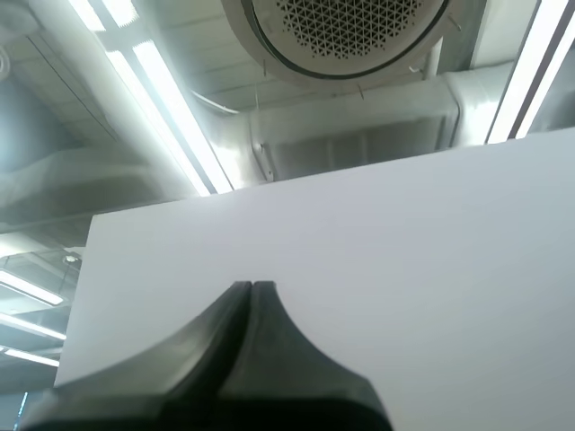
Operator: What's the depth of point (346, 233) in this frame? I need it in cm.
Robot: Estimated at 61.0 centimetres.
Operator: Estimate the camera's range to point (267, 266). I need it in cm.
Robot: Its depth is about 60.9 centimetres.
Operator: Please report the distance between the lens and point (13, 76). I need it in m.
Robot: Approximately 2.418 metres.
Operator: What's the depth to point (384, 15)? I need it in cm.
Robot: That's 117.3 centimetres.
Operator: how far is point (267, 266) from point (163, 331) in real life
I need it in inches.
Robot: Roughly 8.1 inches in a straight line.
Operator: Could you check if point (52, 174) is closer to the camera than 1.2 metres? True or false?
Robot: false
